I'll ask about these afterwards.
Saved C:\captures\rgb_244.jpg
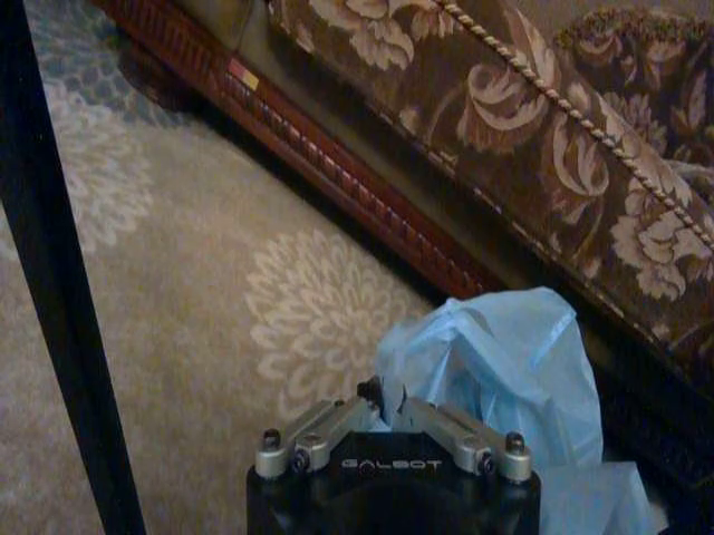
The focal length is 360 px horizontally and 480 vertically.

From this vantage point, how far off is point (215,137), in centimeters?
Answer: Approx. 78.8 centimetres
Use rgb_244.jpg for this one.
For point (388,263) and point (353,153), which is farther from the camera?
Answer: Point (388,263)
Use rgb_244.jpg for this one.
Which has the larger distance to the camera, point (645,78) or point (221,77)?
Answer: Point (645,78)
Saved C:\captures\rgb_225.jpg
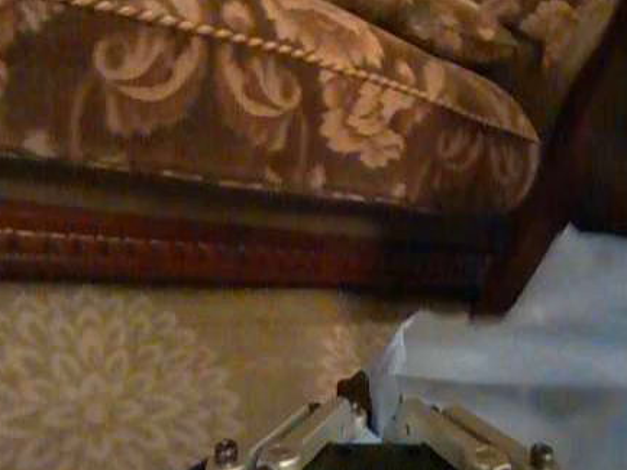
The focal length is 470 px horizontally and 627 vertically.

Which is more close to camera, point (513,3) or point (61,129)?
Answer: Point (61,129)
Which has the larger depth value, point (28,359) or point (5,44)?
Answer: Point (28,359)
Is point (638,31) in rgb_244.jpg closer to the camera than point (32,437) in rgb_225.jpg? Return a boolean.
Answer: False
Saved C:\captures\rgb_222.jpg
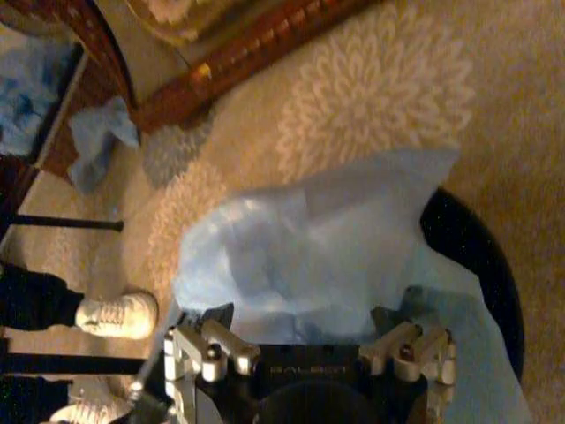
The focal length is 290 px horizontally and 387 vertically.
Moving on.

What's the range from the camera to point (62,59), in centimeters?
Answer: Approx. 114.8 centimetres
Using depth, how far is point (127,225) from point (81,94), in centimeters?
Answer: Approx. 51.4 centimetres
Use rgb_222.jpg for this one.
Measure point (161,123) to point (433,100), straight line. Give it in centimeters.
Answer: Approx. 76.3 centimetres
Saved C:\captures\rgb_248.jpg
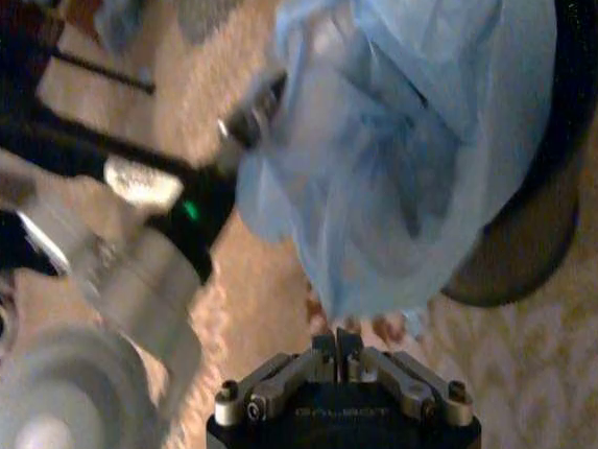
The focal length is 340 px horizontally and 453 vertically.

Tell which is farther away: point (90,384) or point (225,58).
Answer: Point (225,58)
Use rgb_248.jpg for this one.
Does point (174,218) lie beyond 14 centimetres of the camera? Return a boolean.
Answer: True
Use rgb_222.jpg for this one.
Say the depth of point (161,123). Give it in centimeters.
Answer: Approx. 90.2 centimetres
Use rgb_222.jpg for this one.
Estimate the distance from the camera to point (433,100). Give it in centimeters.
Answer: Approx. 57.4 centimetres
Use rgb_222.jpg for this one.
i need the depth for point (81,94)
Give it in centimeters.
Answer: Approx. 116.6 centimetres
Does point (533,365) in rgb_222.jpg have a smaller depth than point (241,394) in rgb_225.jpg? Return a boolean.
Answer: True
